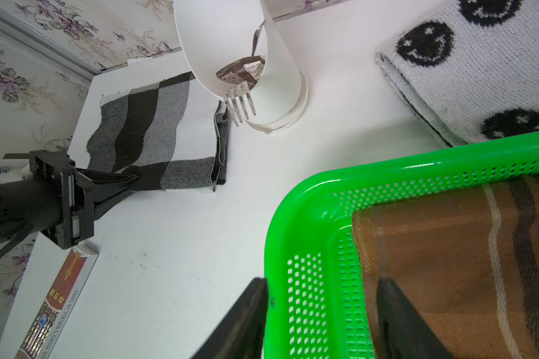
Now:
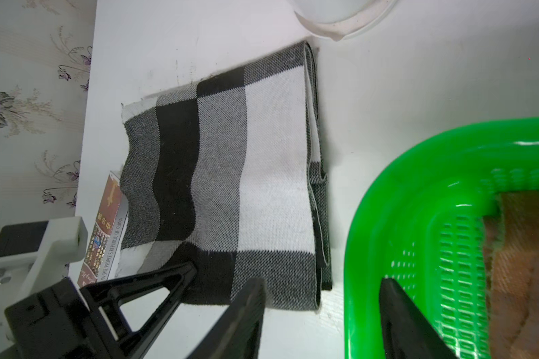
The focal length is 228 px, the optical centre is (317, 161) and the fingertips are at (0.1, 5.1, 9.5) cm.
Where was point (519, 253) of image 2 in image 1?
[367, 244]
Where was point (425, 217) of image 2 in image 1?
[325, 235]
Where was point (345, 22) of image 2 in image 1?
[272, 123]
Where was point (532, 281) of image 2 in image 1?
[378, 261]
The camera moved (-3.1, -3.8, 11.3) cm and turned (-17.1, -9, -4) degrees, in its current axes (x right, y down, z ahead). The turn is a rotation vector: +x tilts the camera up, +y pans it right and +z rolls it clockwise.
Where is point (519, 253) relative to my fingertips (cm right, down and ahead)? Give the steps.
Match in image 1: (367, 244)
Lens distortion: small
Without the rotation = (367, 244) rotated by (17.1, 9, 4) degrees = (398, 179)
Disparity in x = 398 - 519 = -121 px
Pixels from centre = 398 - 317 = 81 px
Depth = (focal length * move right - pixels from centre * move ahead) / disparity = (228 * (-3.1) - 81 * 11.3) / (-121) = (-706.8 - 915.3) / (-121) = -1622.1 / (-121) = 13.4 cm
Right of the camera: about 11.9 cm
Down from the camera: about 5.1 cm
From the fingertips = (right, down, depth) - fingertips = (11.9, 5.1, 13.4) - (0.1, 5.1, 9.5) = (11.8, 0.0, 3.9) cm
If I closed now, would that point be between the fingertips? no
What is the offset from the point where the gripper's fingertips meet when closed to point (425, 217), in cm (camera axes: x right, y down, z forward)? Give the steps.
Match in image 1: (325, 235)
Lens distortion: small
Without the rotation = (325, 235) rotated by (17.1, 9, 4) degrees = (358, 167)
Disparity in x = 358 - 425 = -67 px
Pixels from centre = 358 - 317 = 41 px
Depth = (focal length * move right - pixels from centre * move ahead) / disparity = (228 * (-3.1) - 41 * 11.3) / (-67) = (-706.8 - 463.3) / (-67) = -1170.1 / (-67) = 17.5 cm
Right of the camera: about 8.3 cm
Down from the camera: about 4.0 cm
From the fingertips = (right, down, depth) - fingertips = (8.3, 4.0, 17.5) - (0.1, 5.1, 9.5) = (8.2, -1.1, 8.0) cm
If I closed now, would that point be between the fingertips? no
